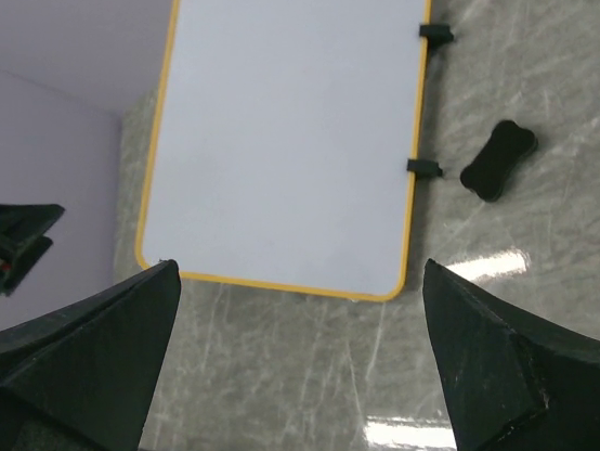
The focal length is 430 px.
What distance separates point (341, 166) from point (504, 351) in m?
0.377

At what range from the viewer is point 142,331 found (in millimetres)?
122

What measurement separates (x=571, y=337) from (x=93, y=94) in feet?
3.471

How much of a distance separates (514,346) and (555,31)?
0.410m

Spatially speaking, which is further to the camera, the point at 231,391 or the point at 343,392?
the point at 231,391

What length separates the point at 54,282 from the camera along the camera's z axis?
836 millimetres

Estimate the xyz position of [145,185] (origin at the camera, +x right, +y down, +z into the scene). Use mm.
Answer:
(-167, -43, 465)

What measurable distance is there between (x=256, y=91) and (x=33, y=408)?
434mm

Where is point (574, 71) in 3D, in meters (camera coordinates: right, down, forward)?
(0.243, -0.137, 0.363)

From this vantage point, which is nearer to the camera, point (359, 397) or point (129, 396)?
point (129, 396)

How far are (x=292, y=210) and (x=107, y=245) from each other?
62.9 cm

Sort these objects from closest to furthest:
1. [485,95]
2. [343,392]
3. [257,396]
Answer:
[485,95], [343,392], [257,396]

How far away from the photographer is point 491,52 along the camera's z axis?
16.41 inches

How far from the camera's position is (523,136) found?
36.4cm

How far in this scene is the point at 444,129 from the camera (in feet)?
1.441

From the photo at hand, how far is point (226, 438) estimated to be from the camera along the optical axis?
587 millimetres

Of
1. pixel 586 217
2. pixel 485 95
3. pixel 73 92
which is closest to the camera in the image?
pixel 586 217

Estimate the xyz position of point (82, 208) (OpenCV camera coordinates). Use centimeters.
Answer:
(-45.8, -3.6, 90.8)

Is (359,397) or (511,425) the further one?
(359,397)

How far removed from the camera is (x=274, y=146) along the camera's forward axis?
1.514 ft

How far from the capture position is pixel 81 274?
0.875 metres

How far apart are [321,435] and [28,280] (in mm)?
633

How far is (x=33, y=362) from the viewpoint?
76mm
